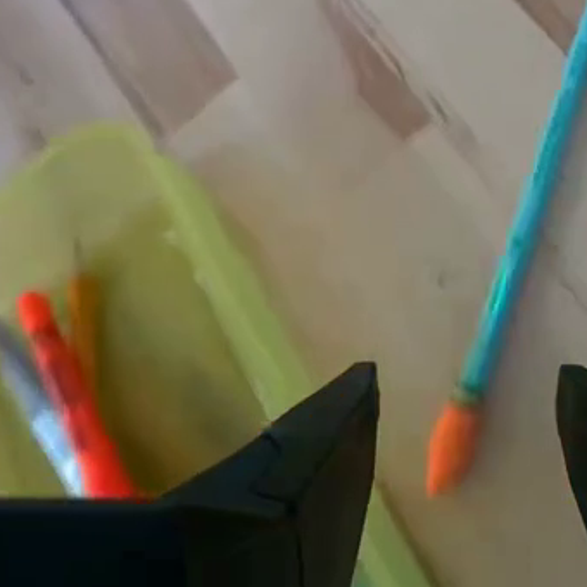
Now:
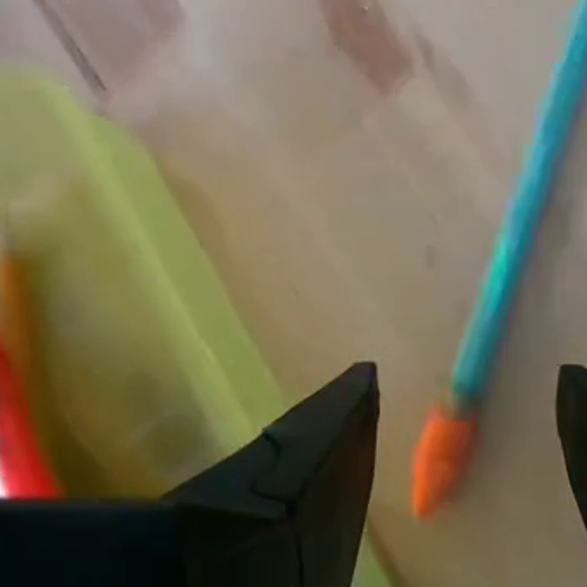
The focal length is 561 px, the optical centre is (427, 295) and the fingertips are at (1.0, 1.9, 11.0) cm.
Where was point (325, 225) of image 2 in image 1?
[351, 249]
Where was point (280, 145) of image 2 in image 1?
[313, 183]
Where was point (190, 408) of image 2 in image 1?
[250, 401]
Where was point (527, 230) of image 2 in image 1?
[523, 253]
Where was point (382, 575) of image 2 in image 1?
[407, 550]
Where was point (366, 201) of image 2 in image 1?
[386, 230]
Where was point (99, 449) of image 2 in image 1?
[160, 442]
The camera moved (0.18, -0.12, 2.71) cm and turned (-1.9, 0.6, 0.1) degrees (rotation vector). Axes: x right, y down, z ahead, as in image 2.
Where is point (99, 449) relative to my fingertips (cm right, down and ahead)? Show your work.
In image 1: (160, 442)
Lens distortion: small
With the camera's turn undone = (160, 442) rotated by (1.9, -0.6, -0.1) degrees = (155, 423)
Shift in x = 155 - 99 = 56 px
Pixels from centre = 155 - 427 = -272 px
Depth = (focal length * move right - pixels from centre * move ahead) / shift = (561 * 0.18 - (-272) * 2.71) / 56 = (100.98 - (-737.12)) / 56 = 838.1 / 56 = 15.0 cm
Right of the camera ~ -8.9 cm
Down from the camera ~ 4.2 cm
From the fingertips = (right, down, depth) - fingertips = (-8.9, 4.2, 15.0) - (1.0, 1.9, 11.0) = (-9.9, 2.3, 4.0) cm
Between the fingers? no
